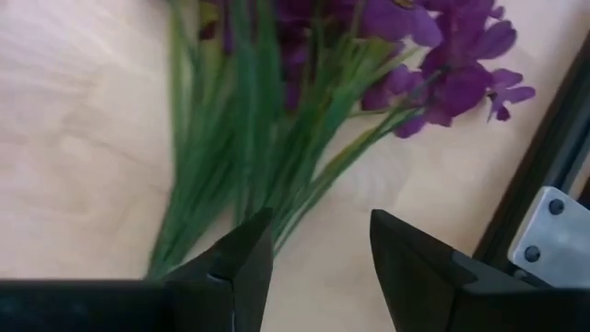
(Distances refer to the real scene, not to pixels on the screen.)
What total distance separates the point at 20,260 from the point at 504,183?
0.906 feet

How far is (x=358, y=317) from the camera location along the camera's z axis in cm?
17.8

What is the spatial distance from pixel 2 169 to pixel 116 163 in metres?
0.049

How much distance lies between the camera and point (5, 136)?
0.138 m

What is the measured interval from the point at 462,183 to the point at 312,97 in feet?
0.374

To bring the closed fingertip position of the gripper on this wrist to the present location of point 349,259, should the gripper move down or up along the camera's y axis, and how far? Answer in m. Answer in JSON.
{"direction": "down", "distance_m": 0.035}

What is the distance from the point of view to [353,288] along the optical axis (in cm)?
17.6

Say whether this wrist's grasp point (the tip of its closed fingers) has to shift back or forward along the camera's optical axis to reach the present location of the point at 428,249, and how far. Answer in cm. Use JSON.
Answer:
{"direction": "back", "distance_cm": 3.5}

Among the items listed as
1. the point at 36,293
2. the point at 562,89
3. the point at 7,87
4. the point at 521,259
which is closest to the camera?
the point at 36,293

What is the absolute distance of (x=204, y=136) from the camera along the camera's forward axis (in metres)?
0.151

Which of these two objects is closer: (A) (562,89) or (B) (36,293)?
(B) (36,293)

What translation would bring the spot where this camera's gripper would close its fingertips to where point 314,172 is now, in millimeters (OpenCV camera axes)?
(0, -16, 54)

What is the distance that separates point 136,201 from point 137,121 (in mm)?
41

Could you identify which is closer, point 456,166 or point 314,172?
point 314,172

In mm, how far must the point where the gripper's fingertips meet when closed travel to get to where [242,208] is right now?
61

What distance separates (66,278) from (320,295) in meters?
0.132

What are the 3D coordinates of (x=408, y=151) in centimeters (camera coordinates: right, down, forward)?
(6.8, -1.0, 17.9)

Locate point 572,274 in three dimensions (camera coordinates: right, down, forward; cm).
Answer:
(15.9, 6.2, 17.1)

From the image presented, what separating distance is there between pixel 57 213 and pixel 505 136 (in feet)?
0.856

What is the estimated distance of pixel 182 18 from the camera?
0.492 ft

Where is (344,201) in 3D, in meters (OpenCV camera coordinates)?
(0.028, 0.019, 0.173)

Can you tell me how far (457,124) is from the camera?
0.185 metres

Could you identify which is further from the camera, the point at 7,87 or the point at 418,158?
the point at 418,158

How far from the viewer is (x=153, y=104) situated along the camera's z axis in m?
0.150

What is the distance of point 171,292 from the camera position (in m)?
0.034

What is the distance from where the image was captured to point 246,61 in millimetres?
146

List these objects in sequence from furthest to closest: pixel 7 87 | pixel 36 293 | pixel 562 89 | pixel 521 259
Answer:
1. pixel 562 89
2. pixel 521 259
3. pixel 7 87
4. pixel 36 293
